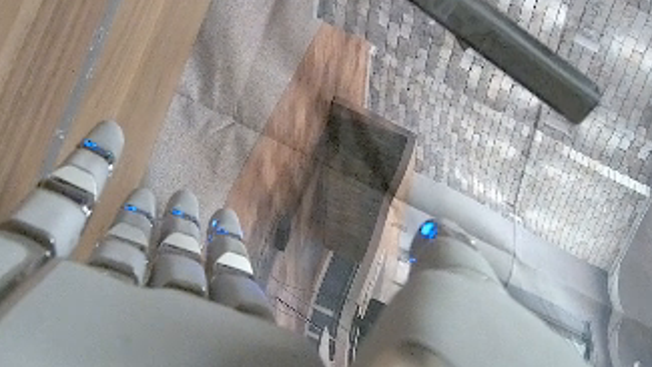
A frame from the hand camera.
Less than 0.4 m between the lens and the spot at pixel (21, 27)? yes
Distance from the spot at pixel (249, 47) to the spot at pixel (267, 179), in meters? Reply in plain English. Taking depth into account, the spot at pixel (267, 179) and the spot at pixel (249, 47) are 0.162 m apart.
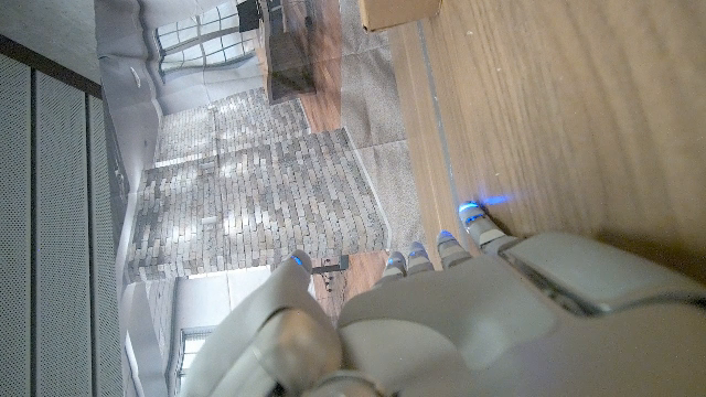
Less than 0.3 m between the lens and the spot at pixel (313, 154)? no
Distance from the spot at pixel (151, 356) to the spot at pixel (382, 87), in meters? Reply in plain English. Taking depth into account, the spot at pixel (382, 87) and the spot at pixel (151, 356) are 0.850 m apart.
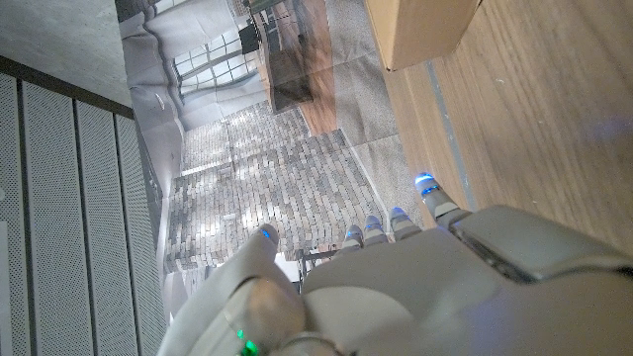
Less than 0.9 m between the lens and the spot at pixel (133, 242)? no
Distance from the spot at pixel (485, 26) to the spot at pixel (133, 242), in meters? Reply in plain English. Taking depth into account, the spot at pixel (133, 242) and the spot at pixel (485, 26) are 1.786 m apart.
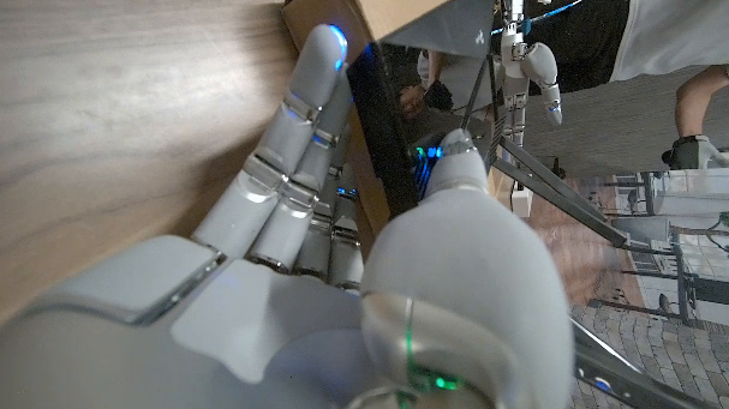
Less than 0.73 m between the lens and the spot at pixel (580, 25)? no
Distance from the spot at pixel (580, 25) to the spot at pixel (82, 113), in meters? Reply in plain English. Taking depth into account, the spot at pixel (82, 113) and the spot at pixel (580, 25) are 1.375 m apart.
